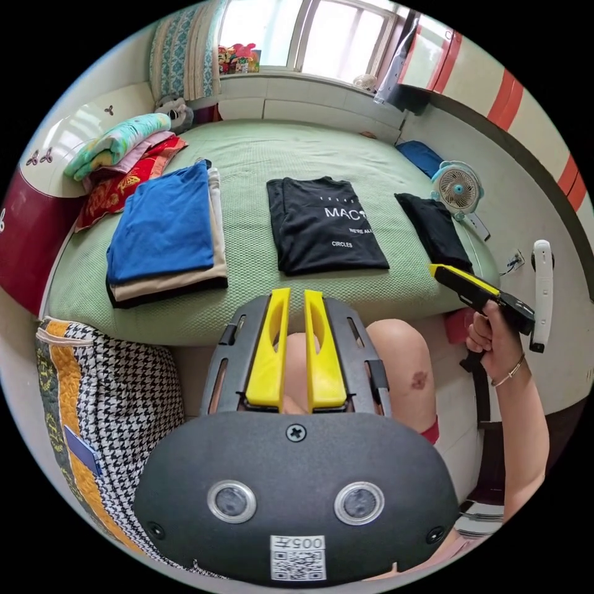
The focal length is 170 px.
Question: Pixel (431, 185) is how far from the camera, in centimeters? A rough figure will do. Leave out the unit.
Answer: 78

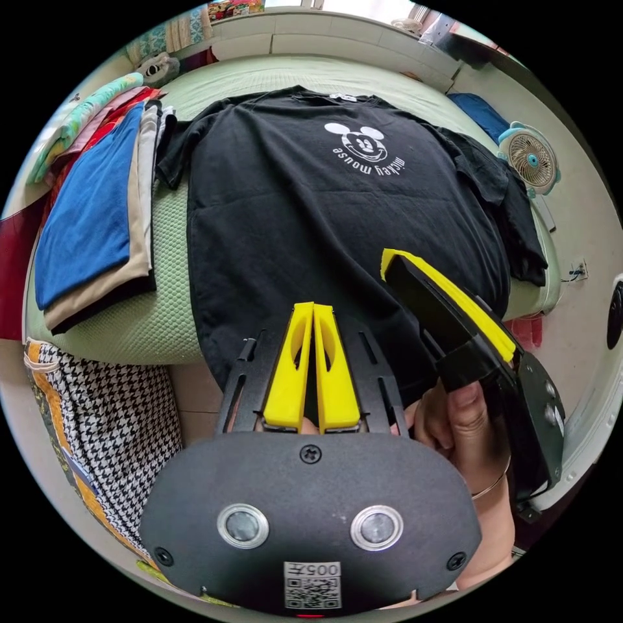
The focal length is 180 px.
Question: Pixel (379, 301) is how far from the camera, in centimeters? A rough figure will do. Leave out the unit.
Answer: 19

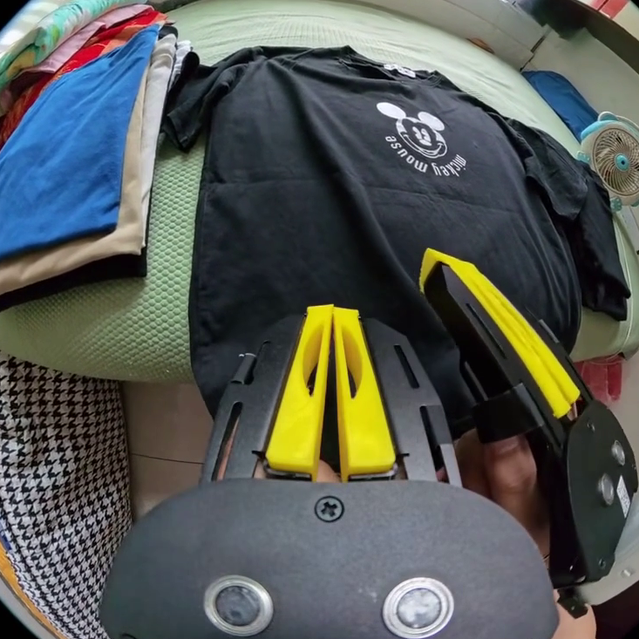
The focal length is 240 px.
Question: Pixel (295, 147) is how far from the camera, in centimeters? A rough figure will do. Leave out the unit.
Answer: 23

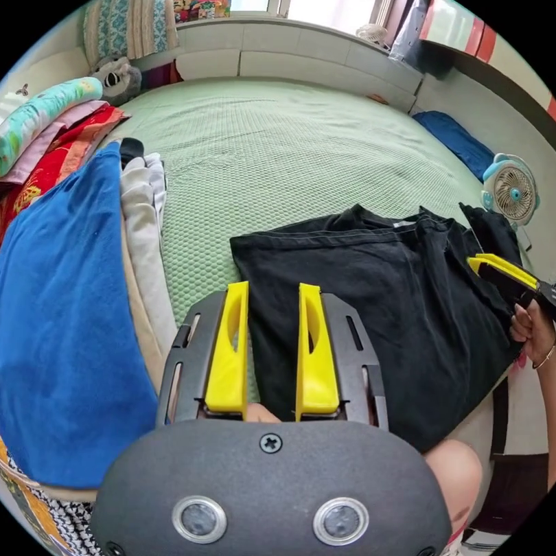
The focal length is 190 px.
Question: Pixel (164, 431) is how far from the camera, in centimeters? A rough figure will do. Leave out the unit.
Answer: 4

